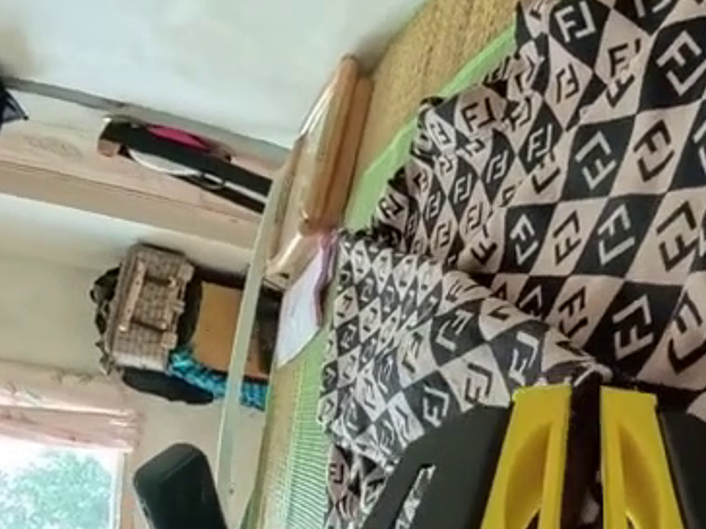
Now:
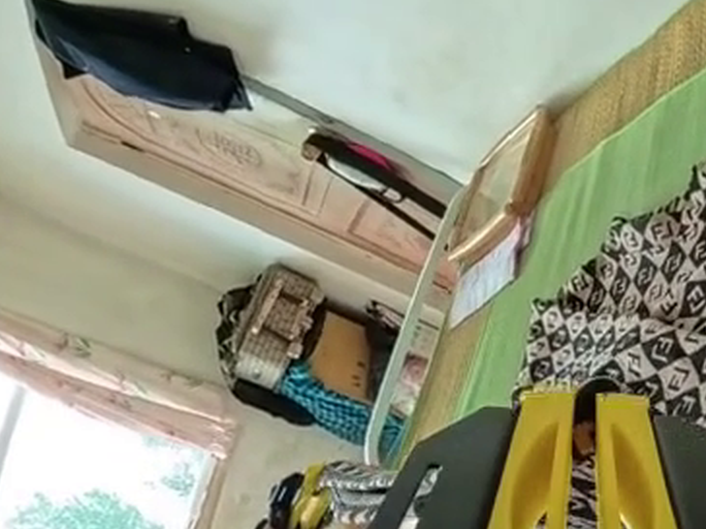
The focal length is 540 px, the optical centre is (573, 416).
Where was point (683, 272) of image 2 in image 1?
[509, 185]
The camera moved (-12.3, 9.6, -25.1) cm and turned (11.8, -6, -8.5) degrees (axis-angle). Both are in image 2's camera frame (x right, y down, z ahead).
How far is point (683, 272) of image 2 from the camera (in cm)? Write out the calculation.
In image 1: (509, 185)
Lens distortion: too large to triangulate
Depth by eye ≈ 65.4 cm
